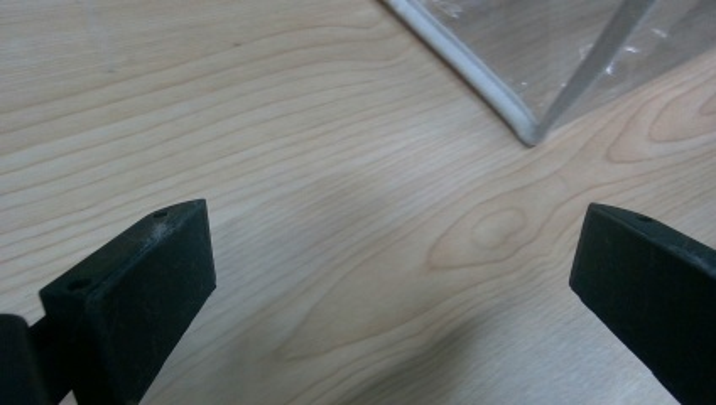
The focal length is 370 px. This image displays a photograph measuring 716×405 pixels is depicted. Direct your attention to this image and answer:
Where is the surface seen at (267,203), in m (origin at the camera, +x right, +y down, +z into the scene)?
(-0.035, 0.000, 0.140)

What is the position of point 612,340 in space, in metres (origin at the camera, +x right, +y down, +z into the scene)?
(0.085, 0.046, 0.122)

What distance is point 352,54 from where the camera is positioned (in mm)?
181

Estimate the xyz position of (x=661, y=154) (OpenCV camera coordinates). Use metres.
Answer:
(0.135, -0.022, 0.162)

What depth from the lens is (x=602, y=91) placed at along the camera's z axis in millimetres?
179

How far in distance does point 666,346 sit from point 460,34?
173 mm

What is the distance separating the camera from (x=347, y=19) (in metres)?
0.194

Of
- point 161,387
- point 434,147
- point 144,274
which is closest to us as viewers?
point 144,274

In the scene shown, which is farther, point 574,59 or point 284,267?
point 574,59

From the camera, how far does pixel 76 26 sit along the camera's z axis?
7.02 inches

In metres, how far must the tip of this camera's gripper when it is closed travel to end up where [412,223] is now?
0.029

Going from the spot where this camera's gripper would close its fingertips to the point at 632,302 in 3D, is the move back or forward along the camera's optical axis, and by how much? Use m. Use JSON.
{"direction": "back", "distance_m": 0.042}

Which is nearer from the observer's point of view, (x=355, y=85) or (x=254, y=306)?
(x=254, y=306)

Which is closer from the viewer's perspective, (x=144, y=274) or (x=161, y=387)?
(x=144, y=274)

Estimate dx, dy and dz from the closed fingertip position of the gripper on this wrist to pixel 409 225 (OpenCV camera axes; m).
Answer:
(0.010, 0.001, 0.026)

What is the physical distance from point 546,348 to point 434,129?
0.095 m

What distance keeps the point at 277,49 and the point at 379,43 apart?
0.051 metres

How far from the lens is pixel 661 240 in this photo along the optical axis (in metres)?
0.066

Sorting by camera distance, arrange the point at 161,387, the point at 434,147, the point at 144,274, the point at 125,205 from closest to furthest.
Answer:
the point at 144,274 < the point at 161,387 < the point at 125,205 < the point at 434,147

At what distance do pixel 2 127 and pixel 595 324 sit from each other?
0.237 metres

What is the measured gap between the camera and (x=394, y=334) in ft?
0.395

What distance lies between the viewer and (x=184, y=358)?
11.3 centimetres

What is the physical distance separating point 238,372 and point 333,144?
9.2cm

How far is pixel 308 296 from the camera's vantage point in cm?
12.5

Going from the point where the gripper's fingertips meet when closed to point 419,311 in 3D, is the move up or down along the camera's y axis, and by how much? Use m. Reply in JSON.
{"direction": "down", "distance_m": 0.029}

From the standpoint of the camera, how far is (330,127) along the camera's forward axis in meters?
0.159

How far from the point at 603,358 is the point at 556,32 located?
6.61 inches
